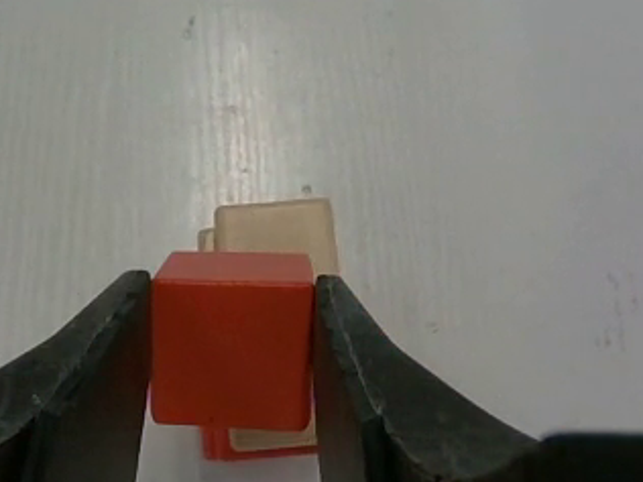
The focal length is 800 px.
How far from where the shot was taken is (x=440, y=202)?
0.285 m

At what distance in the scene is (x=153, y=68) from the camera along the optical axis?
287mm

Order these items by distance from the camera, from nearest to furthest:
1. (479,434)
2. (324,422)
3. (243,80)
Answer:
(479,434), (324,422), (243,80)

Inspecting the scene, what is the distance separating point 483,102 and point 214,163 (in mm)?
102

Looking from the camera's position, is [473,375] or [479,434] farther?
[473,375]

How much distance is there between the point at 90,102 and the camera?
28.0cm

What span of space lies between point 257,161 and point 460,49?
0.294 ft

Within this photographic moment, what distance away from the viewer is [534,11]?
31.0 centimetres

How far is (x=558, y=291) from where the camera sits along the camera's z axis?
0.282 metres

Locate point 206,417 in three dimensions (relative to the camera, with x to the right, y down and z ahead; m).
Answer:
(-0.021, 0.032, 0.147)

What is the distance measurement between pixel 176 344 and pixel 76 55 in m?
0.178

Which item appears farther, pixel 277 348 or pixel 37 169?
pixel 37 169

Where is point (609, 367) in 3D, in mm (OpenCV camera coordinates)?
(96, 42, 277)

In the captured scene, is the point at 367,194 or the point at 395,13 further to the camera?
the point at 395,13

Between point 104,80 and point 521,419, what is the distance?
0.185m

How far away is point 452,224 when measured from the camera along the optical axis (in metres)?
0.284

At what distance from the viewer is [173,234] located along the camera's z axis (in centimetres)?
27.1

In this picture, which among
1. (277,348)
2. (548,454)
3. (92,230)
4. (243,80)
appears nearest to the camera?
(548,454)

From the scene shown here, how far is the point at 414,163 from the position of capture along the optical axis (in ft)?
0.945

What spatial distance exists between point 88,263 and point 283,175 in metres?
0.074

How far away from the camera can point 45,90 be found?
0.279 m

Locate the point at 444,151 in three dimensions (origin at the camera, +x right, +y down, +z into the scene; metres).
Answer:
(0.044, -0.033, 0.291)

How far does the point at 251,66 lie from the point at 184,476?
14.5cm
